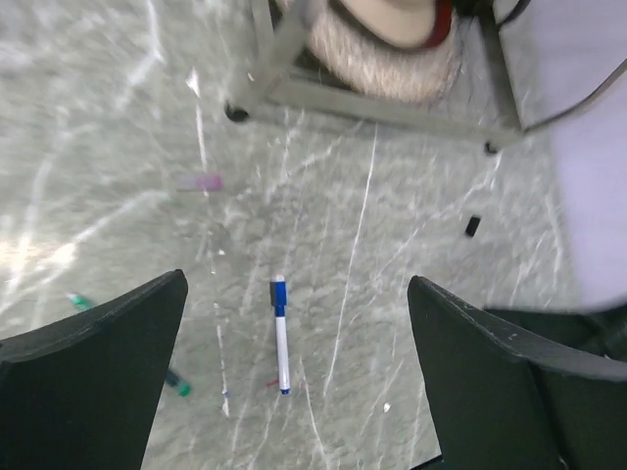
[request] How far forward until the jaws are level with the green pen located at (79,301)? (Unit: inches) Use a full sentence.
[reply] Ignoring sideways offset, the green pen located at (79,301) is ahead of the fingertips along the gripper's pointing direction by 2.4 in.
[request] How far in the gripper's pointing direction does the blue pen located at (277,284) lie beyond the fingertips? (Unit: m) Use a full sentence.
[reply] Ignoring sideways offset, the blue pen located at (277,284) is ahead of the fingertips along the gripper's pointing direction by 0.113 m.
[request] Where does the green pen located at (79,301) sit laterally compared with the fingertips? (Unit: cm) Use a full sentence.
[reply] The lateral move that lines the hand up with the green pen located at (79,301) is 17.0 cm left.
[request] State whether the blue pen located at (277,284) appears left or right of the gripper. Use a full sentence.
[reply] With respect to the fingers, the blue pen located at (277,284) is located on the left.
